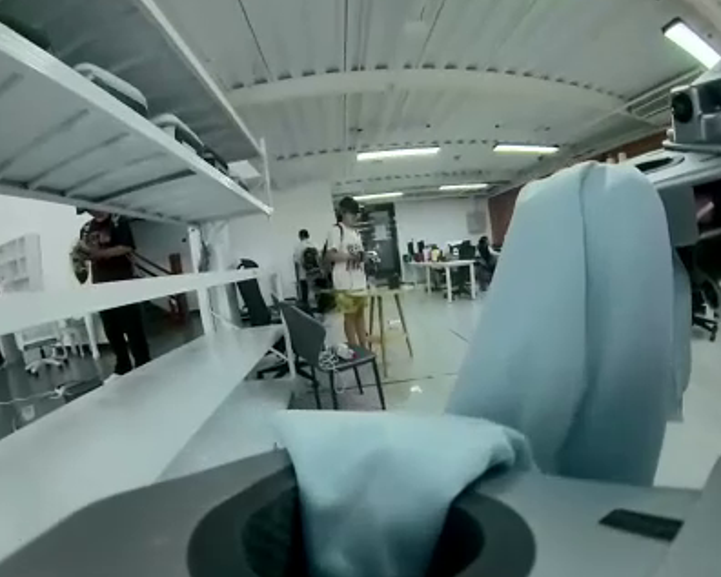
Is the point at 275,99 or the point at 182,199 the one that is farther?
the point at 275,99

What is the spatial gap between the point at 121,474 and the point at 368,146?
192.95 inches

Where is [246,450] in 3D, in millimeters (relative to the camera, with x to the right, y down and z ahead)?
(-546, 787, 1144)

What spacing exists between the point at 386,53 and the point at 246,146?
1710mm

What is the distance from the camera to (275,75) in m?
2.210

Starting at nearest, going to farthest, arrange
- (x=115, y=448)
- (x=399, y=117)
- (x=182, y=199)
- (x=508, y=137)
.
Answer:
(x=115, y=448) → (x=182, y=199) → (x=399, y=117) → (x=508, y=137)

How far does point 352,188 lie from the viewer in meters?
5.362

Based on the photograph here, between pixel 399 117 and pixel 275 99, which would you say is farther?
pixel 399 117

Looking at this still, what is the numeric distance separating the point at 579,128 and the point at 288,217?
569.9cm

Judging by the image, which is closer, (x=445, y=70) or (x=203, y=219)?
(x=203, y=219)

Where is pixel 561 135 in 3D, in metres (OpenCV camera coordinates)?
(3.771, -2.868, 4.155)

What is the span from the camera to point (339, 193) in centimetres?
537.7

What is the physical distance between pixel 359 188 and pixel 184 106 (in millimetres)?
4587

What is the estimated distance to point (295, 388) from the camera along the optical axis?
2.053 meters

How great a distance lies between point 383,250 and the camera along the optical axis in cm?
557.0

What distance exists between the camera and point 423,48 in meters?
2.077

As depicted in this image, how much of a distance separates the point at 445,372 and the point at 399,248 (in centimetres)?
366.6

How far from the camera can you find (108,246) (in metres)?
1.576

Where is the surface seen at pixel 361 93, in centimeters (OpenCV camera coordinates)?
(2.9, -223.6, 278.4)

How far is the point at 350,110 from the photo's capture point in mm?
3126

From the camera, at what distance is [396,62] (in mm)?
2279

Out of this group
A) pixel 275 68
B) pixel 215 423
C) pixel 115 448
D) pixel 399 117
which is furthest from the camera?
pixel 399 117

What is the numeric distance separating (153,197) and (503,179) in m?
6.384
